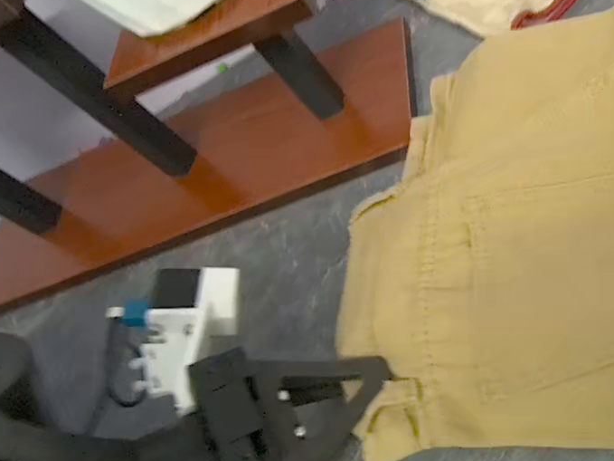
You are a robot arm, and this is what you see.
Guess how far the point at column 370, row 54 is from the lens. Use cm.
Around 55.6 cm
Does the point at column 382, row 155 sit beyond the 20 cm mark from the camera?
Yes
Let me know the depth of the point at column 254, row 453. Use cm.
Around 32.2 cm
